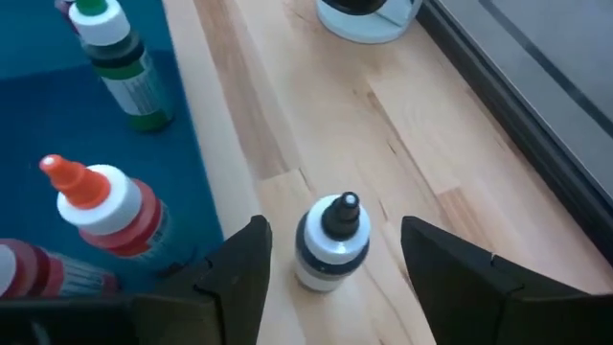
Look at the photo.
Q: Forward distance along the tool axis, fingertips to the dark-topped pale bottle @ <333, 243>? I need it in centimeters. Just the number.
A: 1.1
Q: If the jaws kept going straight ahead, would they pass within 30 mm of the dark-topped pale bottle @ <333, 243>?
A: Yes
